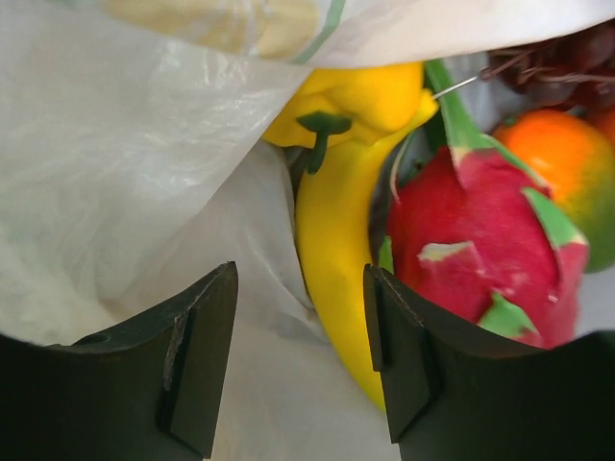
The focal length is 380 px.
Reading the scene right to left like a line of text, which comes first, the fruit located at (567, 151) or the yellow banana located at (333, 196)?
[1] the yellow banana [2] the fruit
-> 2
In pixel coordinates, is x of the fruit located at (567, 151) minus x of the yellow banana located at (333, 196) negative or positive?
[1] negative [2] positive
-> 2
